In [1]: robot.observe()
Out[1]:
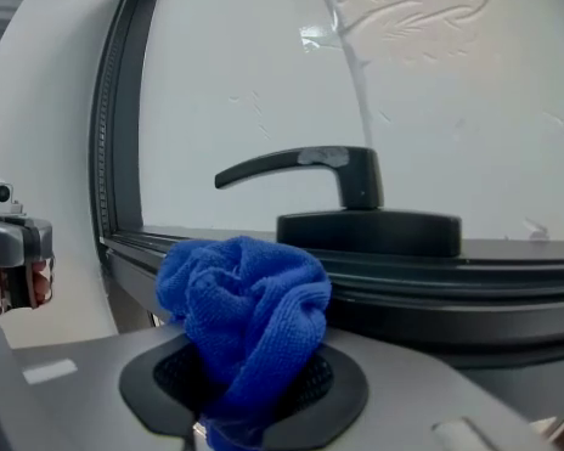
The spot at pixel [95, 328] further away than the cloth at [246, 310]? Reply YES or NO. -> YES
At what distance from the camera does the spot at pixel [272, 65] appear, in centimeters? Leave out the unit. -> 16.4
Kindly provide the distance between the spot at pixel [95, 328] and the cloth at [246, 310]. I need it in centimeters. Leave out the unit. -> 54.1
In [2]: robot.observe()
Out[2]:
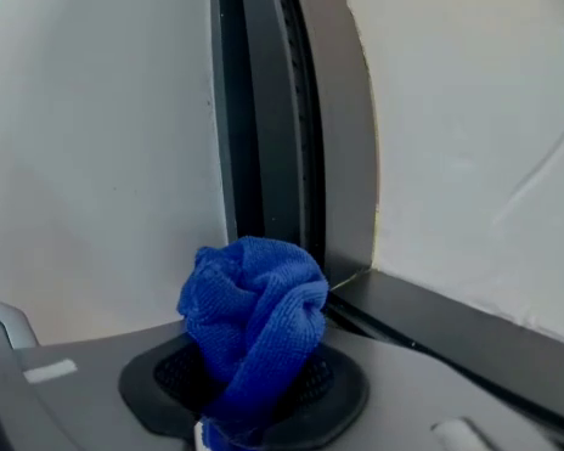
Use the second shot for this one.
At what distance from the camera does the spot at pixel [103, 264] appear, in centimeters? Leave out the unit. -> 12.5
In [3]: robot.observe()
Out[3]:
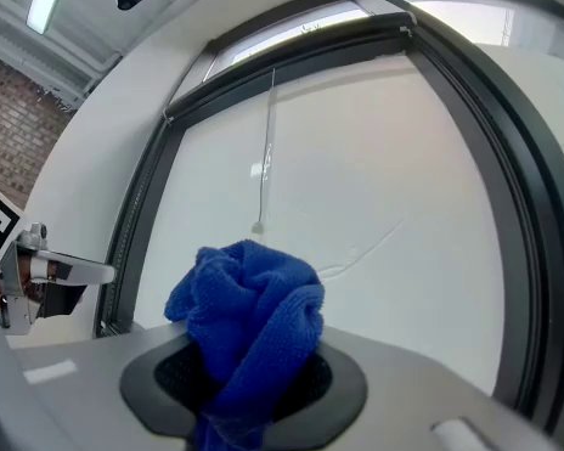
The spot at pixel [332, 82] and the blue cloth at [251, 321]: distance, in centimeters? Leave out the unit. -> 56.8
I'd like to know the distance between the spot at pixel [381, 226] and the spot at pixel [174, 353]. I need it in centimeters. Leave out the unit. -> 29.9
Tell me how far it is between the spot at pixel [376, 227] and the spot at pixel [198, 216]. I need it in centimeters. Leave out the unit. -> 39.0
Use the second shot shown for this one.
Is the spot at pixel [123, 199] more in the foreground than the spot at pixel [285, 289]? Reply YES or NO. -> NO
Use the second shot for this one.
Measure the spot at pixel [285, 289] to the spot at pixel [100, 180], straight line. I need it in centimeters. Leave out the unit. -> 17.9
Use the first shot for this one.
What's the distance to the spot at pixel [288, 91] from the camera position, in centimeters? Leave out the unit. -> 16.4
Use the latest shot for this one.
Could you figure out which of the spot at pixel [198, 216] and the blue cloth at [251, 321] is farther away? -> spot at pixel [198, 216]
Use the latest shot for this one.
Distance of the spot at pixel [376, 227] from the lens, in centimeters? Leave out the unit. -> 27.8
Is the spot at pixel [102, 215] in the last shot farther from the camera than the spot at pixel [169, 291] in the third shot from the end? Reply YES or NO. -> YES
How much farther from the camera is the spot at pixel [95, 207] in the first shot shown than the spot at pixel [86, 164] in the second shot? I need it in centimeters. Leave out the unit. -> 15.9
